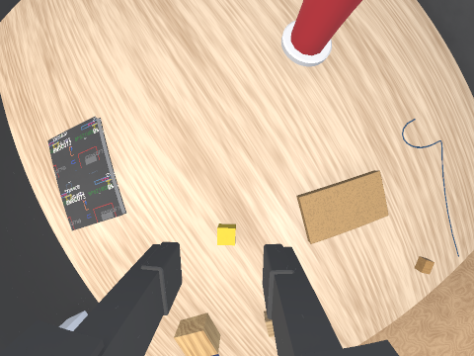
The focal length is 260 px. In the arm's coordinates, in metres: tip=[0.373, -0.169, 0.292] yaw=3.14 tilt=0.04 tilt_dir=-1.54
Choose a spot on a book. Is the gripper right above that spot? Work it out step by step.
Book: at (86, 175)
Where the gripper would land: (236, 193)
Error right in the image ≈ -0.272 m
Error up in the image ≈ 0.031 m
Image right, in the arm's axes = (cos(yaw), sin(yaw)) = (cos(3.14), sin(3.14)) = (-1.000, 0.002)
Image up, in the arm's axes = (-sin(yaw), cos(yaw)) = (-0.002, -1.000)
Move = error right × image right + error up × image up = -0.272 × (-1.000, 0.002) + 0.031 × (-0.002, -1.000) = (0.272, -0.032) m
New position = tip + move = (0.373, -0.169) + (0.272, -0.032) = (0.645, -0.201) m
Length of the move = √(0.272² + (-0.032)²) = 0.274 m
Lined up (within 0.02 m)? 0.274 ≥ 0.02, so no
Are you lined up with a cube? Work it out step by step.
Cube: at (226, 234)
Where the gripper would land: (236, 193)
Error right in the image ≈ -0.015 m
Error up in the image ≈ -0.064 m
Image right, in the arm's axes = (cos(yaw), sin(yaw)) = (cos(3.14), sin(3.14)) = (-1.000, 0.002)
Image up, in the arm's axes = (-sin(yaw), cos(yaw)) = (-0.002, -1.000)
Move = error right × image right + error up × image up = -0.015 × (-1.000, 0.002) + (-0.064) × (-0.002, -1.000) = (0.015, 0.064) m
New position = tip + move = (0.373, -0.169) + (0.015, 0.064) = (0.388, -0.105) m
Length of the move = √(0.015² + 0.064²) = 0.066 m
Lined up (within 0.02 m)? 0.066 ≥ 0.02, so no
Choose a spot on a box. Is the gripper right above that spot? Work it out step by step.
Box: at (343, 206)
Where the gripper would land: (236, 193)
Error right in the image ≈ 0.179 m
Error up in the image ≈ -0.020 m
Image right, in the arm's axes = (cos(yaw), sin(yaw)) = (cos(3.14), sin(3.14)) = (-1.000, 0.002)
Image up, in the arm's axes = (-sin(yaw), cos(yaw)) = (-0.002, -1.000)
Move = error right × image right + error up × image up = 0.179 × (-1.000, 0.002) + (-0.020) × (-0.002, -1.000) = (-0.179, 0.020) m
New position = tip + move = (0.373, -0.169) + (-0.179, 0.020) = (0.194, -0.149) m
Length of the move = √((-0.179)² + 0.020²) = 0.180 m
Lined up (within 0.02 m)? 0.180 ≥ 0.02, so no
